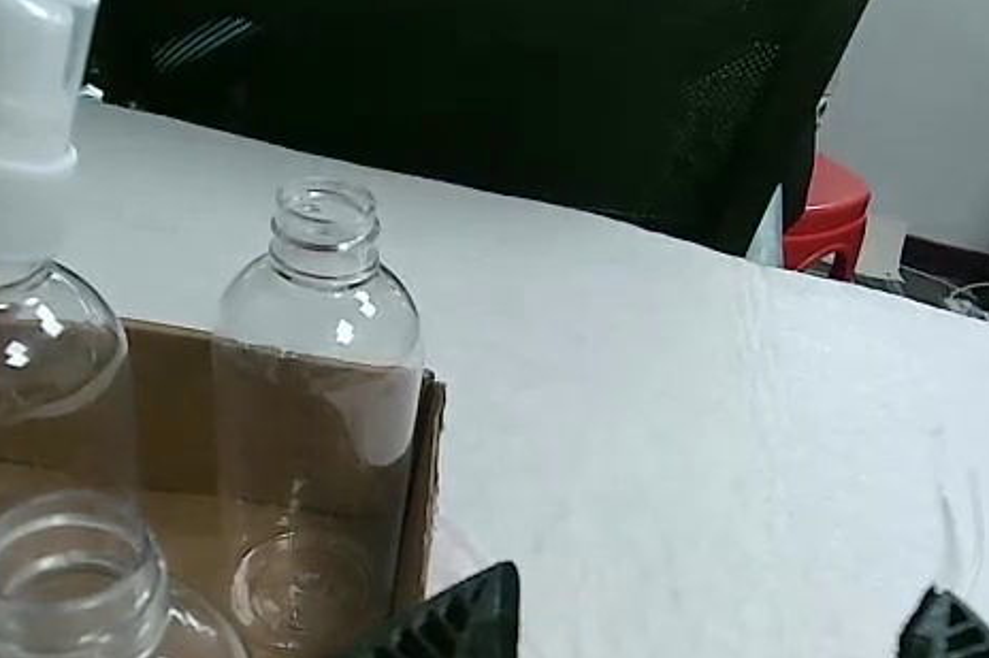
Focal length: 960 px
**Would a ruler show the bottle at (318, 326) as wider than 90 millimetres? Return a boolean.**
false

